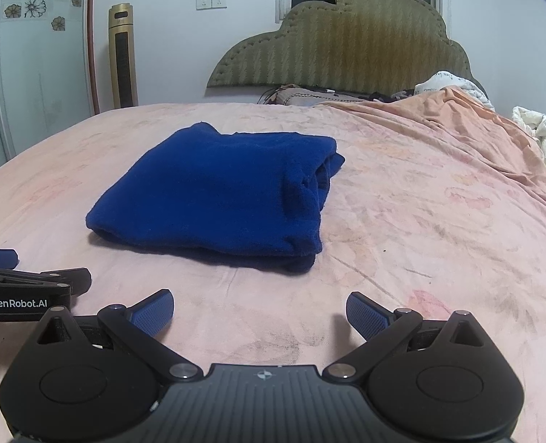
Distance of point column 262, row 227 from camera < 20 inches?
(1) No
(2) Yes
(2) Yes
I need the actual distance from the green padded headboard at column 339, row 49 to the orange blanket at column 465, row 132, not the on-screen one.
(1) 81.9 inches
(2) 158.2 inches
(3) 305.3 inches
(4) 42.4 inches
(4) 42.4 inches
Depth estimate for the orange blanket at column 465, row 132, please.
(1) 41.4 inches
(2) 159.0 inches
(3) 21.1 inches
(4) 81.1 inches
(3) 21.1 inches
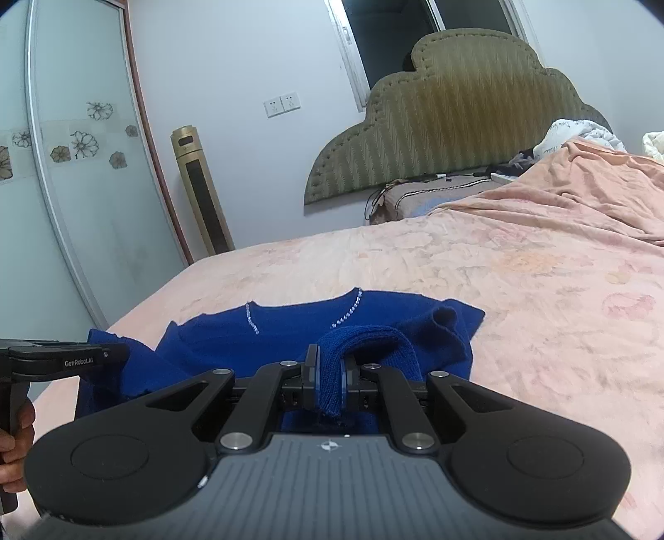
Distance of the bedspread at column 497, row 270 from camera < 27 inches?
(1) No
(2) Yes
(2) Yes
I need the actual distance from the bedspread at column 497, row 270 to point column 84, row 361, not the on-screen one.
(1) 5.0 inches
(2) 9.9 inches
(3) 19.6 inches
(4) 38.6 inches
(3) 19.6 inches
Depth estimate for point column 487, row 230, please.
(1) 21.6 inches
(2) 47.0 inches
(3) 223.7 inches
(4) 102.6 inches
(1) 21.6 inches
